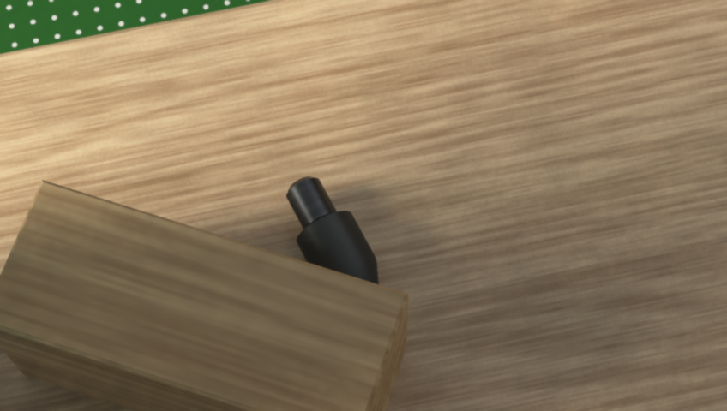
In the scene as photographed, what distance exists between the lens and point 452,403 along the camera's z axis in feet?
1.28

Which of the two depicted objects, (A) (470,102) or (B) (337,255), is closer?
(B) (337,255)

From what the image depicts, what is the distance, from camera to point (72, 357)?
1.162 ft

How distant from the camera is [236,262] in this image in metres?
0.36

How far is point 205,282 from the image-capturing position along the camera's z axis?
354mm

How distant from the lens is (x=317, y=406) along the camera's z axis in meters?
0.34

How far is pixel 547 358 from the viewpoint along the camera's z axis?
1.295 ft

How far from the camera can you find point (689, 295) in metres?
0.40

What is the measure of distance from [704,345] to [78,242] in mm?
161

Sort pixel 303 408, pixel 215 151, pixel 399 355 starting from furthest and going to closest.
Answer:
pixel 215 151 → pixel 399 355 → pixel 303 408

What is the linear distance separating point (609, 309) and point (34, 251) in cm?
14.7

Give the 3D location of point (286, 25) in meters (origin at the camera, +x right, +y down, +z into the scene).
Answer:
(-0.022, -0.051, 0.431)

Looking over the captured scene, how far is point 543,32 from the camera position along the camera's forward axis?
1.408 ft

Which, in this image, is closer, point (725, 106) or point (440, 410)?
point (440, 410)

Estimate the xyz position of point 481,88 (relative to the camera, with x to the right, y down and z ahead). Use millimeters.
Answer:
(32, -32, 423)

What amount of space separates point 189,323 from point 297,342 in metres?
0.03

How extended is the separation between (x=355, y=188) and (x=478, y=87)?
1.78 inches

